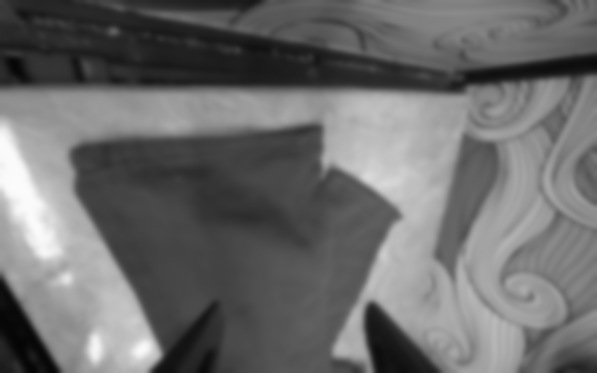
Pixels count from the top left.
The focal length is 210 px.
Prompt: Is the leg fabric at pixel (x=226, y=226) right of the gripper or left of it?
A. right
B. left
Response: B

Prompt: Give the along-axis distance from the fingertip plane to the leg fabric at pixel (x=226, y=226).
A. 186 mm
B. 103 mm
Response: B

